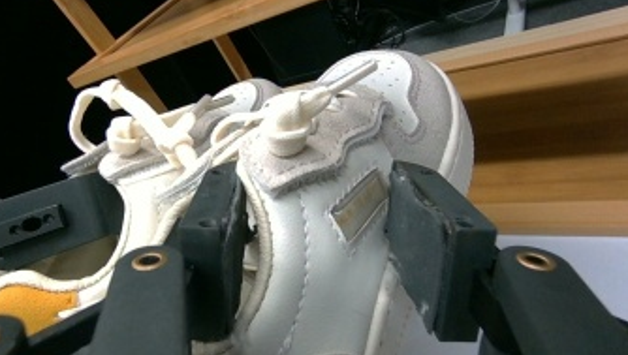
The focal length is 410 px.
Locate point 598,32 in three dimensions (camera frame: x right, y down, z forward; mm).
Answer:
(250, -128, 374)

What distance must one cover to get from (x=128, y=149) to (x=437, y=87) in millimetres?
110

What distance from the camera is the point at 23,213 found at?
0.391 feet

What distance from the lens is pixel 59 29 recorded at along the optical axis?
1.072 metres

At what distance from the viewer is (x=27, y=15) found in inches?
39.31

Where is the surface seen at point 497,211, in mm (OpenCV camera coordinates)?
(120, 22, 279)

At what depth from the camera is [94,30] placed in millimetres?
328

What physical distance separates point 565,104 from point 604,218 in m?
0.121

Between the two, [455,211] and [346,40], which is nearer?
[455,211]

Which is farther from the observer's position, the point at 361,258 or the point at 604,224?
the point at 604,224

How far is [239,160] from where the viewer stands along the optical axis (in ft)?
0.323

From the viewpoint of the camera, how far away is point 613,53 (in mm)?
351

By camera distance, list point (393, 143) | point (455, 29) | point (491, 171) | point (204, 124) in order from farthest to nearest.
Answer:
point (455, 29)
point (491, 171)
point (204, 124)
point (393, 143)

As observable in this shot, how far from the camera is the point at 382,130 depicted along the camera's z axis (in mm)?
121

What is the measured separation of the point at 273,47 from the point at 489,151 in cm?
140.0

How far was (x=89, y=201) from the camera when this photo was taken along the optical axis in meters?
0.129

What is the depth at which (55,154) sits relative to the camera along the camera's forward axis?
1.075 metres

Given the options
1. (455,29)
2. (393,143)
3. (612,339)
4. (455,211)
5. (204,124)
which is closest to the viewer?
(612,339)

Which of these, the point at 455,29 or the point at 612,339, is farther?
the point at 455,29

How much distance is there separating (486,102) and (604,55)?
0.097 m

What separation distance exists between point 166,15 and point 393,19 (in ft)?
5.664

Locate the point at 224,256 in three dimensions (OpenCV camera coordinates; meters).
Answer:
(-0.016, 0.014, 0.071)

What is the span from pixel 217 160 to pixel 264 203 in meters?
0.032
